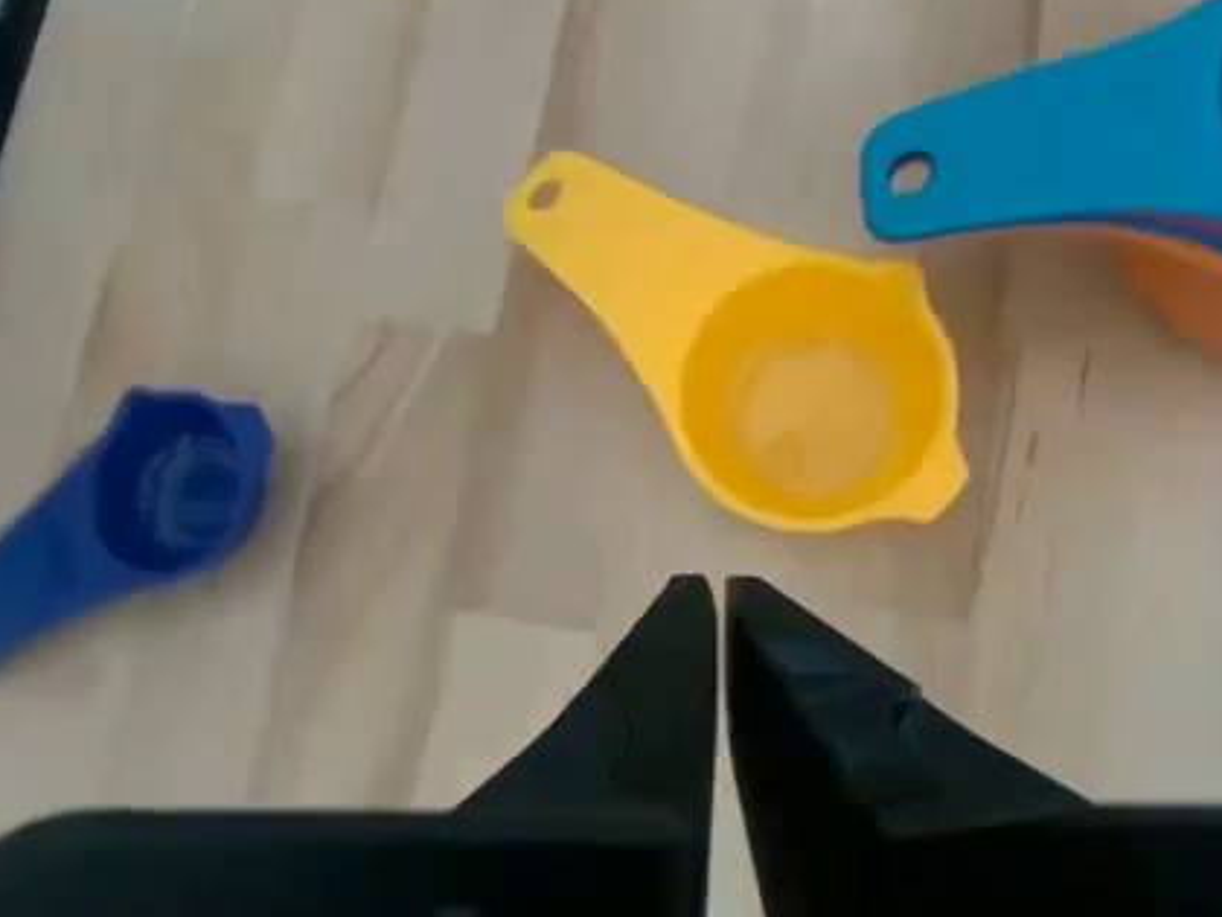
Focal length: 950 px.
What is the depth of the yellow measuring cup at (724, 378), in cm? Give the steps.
Physical size ≈ 6.0 cm
Endpoints: (694, 474), (770, 239)
Apparent size = √((770 − 694)² + (474 − 239)²) = 247 px
Distance = focal length × physical size ÷ apparent size = 950 × 6.0 ÷ 247 = 23.1 cm
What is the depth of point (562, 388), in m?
0.267
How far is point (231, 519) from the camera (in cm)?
25.8
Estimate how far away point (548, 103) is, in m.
0.286
